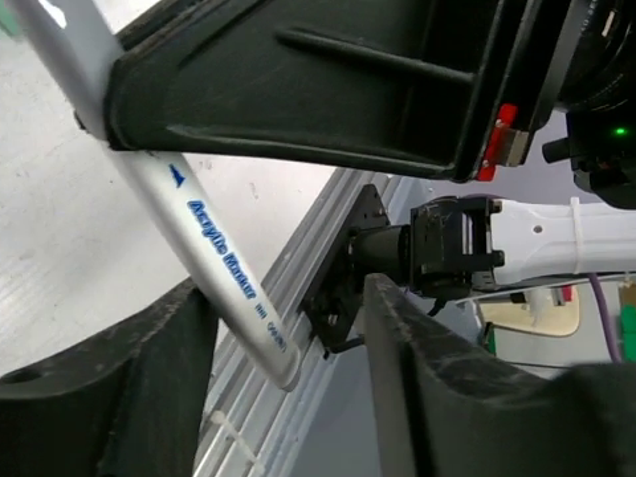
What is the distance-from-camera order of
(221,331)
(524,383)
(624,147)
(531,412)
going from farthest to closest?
(221,331) → (624,147) → (524,383) → (531,412)

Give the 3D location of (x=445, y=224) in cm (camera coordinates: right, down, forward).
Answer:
(10.9, -1.2, 44.5)

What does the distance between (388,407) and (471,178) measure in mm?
58

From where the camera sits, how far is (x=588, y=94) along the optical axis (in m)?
0.19

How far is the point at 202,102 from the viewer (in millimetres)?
91

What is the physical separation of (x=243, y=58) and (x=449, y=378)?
6.4cm

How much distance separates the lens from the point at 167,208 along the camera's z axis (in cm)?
10.2

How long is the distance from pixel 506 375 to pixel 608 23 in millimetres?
137

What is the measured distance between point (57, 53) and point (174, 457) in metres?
0.08

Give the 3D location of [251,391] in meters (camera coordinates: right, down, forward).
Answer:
(-0.050, 0.114, 0.389)

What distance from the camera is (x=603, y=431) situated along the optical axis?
0.03 meters

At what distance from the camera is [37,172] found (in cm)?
25.8

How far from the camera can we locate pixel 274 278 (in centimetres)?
42.6

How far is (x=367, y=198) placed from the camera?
0.58 m

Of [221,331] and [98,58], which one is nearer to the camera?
[98,58]

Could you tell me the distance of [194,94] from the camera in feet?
0.29

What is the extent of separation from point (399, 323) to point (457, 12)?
70mm

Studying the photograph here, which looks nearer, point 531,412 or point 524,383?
point 531,412

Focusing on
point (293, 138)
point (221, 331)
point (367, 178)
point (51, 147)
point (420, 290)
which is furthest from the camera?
point (367, 178)

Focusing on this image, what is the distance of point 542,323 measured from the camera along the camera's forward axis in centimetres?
184.9

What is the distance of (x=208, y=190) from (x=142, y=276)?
84 millimetres

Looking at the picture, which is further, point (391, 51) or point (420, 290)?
point (420, 290)

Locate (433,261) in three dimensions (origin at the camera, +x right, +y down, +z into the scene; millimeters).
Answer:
(98, 20, 444)
